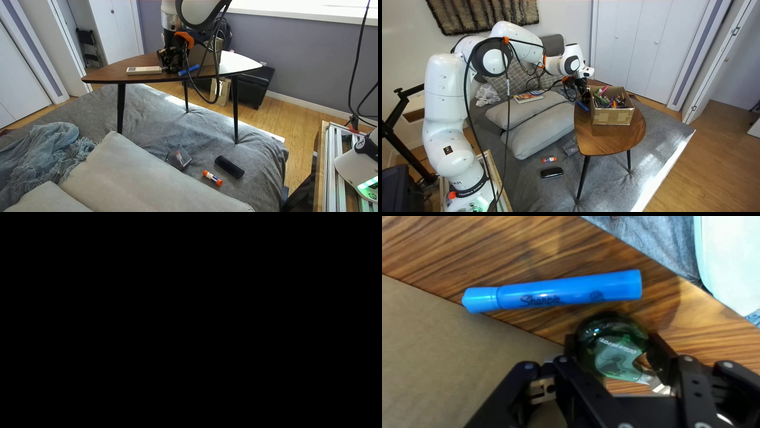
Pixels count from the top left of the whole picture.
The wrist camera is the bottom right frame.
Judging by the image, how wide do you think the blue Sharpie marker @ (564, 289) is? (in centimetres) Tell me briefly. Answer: A grasp on the blue Sharpie marker @ (564, 289) requires a jaw opening of about 1.7 centimetres.
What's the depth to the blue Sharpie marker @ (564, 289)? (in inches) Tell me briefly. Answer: The blue Sharpie marker @ (564, 289) is at a depth of 5.3 inches.
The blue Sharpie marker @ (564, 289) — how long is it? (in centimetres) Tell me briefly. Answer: Measured end to end, the blue Sharpie marker @ (564, 289) is approximately 11.9 centimetres.
